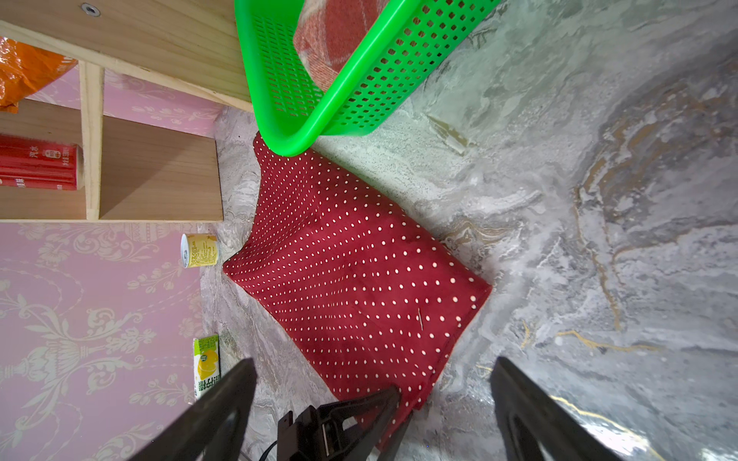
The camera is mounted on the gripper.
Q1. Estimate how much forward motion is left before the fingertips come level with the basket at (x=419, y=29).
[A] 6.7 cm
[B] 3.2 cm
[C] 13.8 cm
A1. [C]

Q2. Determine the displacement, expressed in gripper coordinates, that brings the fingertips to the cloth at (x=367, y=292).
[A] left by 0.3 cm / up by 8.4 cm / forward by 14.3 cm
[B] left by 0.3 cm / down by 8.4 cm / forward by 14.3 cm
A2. [B]

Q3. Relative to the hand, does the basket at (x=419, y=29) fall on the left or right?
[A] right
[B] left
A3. [A]

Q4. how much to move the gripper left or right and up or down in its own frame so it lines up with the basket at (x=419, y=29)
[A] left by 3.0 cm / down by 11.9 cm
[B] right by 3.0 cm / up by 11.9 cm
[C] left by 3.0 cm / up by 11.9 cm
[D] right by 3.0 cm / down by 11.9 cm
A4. [B]

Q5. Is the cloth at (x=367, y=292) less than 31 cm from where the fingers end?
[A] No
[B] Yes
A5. [B]

